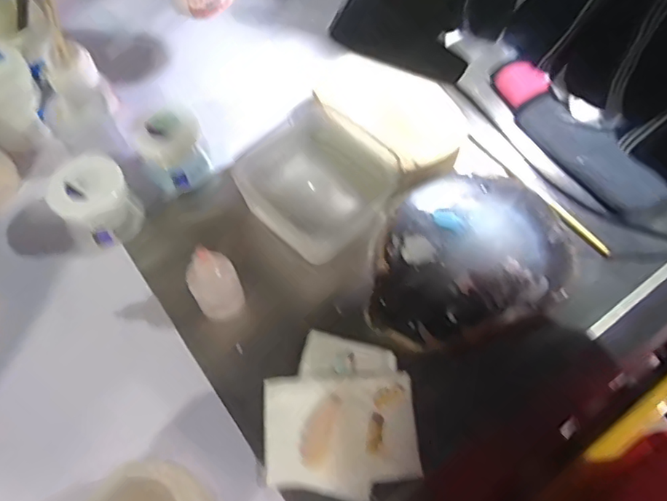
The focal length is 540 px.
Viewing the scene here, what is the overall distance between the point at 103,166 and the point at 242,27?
228mm

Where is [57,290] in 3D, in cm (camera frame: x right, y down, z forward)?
(-19.5, 2.8, 38.3)

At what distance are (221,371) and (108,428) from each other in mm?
77

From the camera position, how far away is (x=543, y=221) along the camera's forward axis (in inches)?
15.61

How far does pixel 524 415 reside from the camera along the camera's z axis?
374 millimetres

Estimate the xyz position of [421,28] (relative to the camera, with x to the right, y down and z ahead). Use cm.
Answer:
(4.4, -11.1, 27.2)

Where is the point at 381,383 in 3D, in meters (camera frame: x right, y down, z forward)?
(0.030, 0.085, 0.346)

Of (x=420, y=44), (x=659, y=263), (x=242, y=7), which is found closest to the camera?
(x=420, y=44)

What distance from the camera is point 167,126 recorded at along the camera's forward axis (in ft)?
1.266

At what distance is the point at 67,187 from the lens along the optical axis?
0.362m

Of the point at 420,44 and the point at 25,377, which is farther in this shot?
the point at 25,377

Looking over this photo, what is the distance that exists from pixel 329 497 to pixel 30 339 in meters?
0.224

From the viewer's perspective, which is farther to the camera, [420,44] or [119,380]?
[119,380]

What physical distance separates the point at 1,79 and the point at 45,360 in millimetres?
206

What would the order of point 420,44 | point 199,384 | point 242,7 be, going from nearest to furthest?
point 420,44 → point 199,384 → point 242,7

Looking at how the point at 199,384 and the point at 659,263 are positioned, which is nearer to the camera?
the point at 199,384

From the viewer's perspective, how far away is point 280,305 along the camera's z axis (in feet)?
1.267

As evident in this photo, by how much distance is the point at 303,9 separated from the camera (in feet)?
1.693

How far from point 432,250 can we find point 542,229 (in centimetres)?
8.3

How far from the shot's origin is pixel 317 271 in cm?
40.0

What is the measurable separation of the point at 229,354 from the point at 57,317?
0.124 metres

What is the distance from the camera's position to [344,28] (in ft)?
0.896

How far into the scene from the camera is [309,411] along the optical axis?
1.098 feet
